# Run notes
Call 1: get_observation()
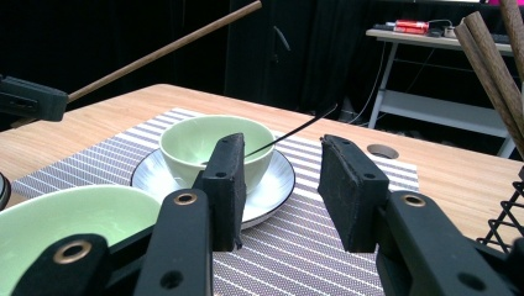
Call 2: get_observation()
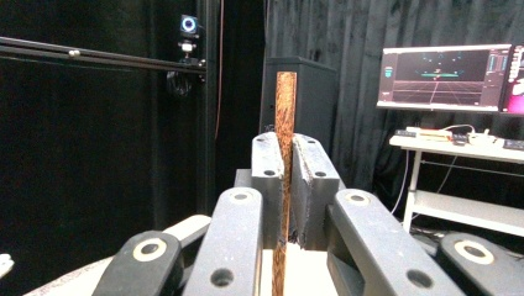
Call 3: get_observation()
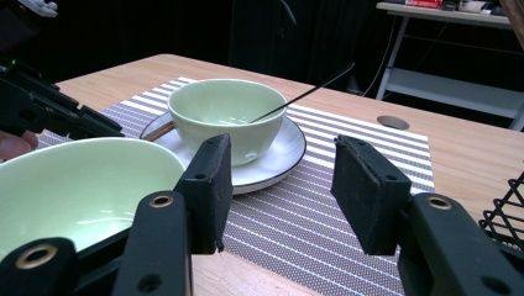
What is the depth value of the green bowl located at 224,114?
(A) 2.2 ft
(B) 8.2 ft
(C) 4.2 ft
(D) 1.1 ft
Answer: D
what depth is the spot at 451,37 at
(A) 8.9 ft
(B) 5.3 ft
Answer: B
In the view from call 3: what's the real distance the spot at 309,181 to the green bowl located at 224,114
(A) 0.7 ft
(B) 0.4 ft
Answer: B
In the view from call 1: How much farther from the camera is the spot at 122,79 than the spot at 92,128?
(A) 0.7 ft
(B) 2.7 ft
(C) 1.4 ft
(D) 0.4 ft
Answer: B
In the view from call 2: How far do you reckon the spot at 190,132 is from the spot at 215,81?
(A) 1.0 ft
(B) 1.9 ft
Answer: A
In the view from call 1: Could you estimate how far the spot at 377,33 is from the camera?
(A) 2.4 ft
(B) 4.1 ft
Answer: B
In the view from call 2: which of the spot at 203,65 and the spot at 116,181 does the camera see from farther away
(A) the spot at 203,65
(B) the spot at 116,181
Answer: A
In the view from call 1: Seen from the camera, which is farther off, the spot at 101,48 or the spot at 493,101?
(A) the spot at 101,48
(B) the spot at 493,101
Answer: A
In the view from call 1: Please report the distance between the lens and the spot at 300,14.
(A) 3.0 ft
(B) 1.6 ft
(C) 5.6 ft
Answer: C
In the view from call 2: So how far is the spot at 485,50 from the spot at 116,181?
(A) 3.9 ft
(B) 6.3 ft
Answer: B
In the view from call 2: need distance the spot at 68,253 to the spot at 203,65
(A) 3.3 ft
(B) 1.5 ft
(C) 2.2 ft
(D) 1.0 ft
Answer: A
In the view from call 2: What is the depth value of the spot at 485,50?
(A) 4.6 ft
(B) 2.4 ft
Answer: A
